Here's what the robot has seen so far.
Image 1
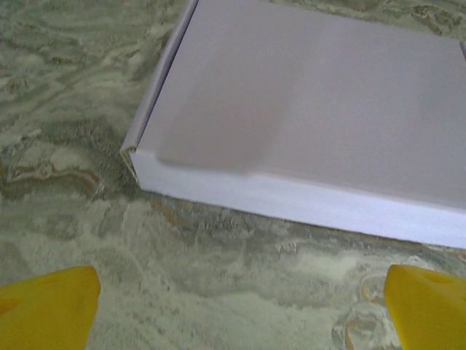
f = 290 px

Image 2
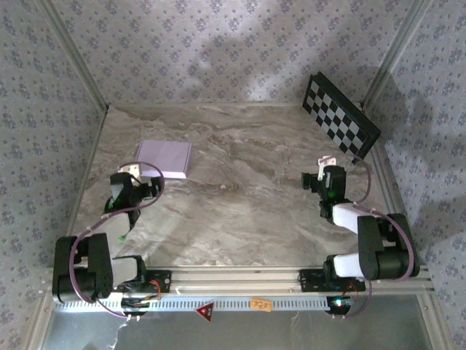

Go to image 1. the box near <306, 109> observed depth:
0.156 m
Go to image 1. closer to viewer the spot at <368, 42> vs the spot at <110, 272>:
the spot at <110, 272>
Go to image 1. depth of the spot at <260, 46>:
0.178 m
